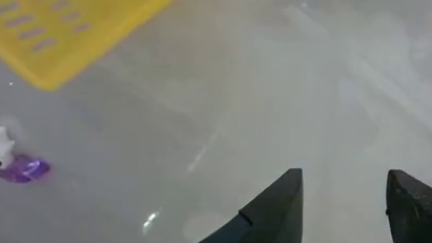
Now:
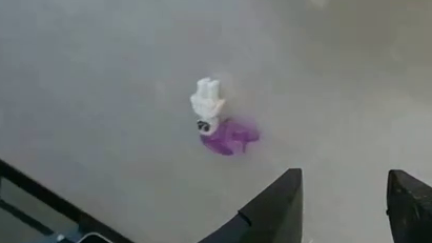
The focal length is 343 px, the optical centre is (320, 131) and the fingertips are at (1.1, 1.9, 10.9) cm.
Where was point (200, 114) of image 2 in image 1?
out of view
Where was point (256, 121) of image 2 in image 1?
[45, 157]
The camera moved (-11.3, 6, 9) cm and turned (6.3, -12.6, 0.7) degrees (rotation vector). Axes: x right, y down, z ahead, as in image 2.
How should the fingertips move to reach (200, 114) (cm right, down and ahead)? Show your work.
Same point in image 1: out of view, so can't triangulate
Depth ≈ 21.0 cm
Right of the camera = (x - centre x) × depth / focal length = (200 - 320) × 21.0 / 343 = -7.3 cm
Down from the camera = (y - centre y) × depth / focal length = (114 - 131) × 21.0 / 343 = -1.0 cm
Offset = (right, down, depth) - fingertips = (-7.3, -1.0, 21.0) - (1.1, 1.9, 10.9) = (-8.4, -2.9, 10.1) cm
Is that point where the fingertips would close? no
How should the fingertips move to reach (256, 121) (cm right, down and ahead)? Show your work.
Same point in image 1: (45, 157)
Lens distortion: small
With the camera's turn undone = (45, 157) rotated by (-6.3, 12.6, -0.7) degrees = (150, 192)
Parallax in x = 150 - 256 = -106 px
Pixels from centre = 150 - 320 = -170 px
Depth = (focal length × move right - pixels from centre × move ahead) / parallax = (343 × (-11.3) - (-170) × 9) / (-106) = (-3875.9 - (-1530)) / (-106) = -2345.9 / (-106) = 22.1 cm
Right of the camera = (x - centre x) × depth / focal length = (256 - 320) × 22.1 / 343 = -4.1 cm
Down from the camera = (y - centre y) × depth / focal length = (121 - 131) × 22.1 / 343 = -0.6 cm
Offset = (right, down, depth) - fingertips = (-4.1, -0.6, 22.1) - (1.1, 1.9, 10.9) = (-5.2, -2.5, 11.2) cm
Is that point where the fingertips would close? no
